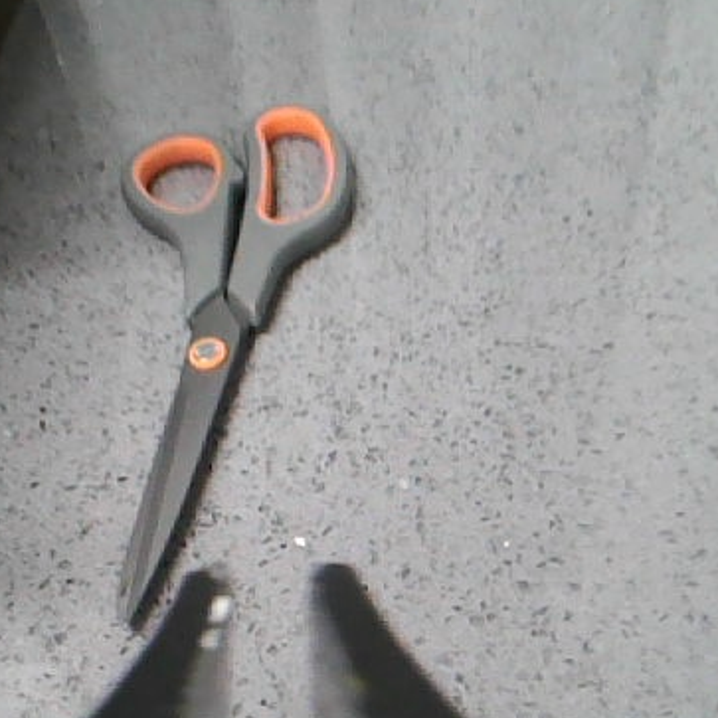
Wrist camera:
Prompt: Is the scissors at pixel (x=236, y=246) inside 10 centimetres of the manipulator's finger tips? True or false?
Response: false

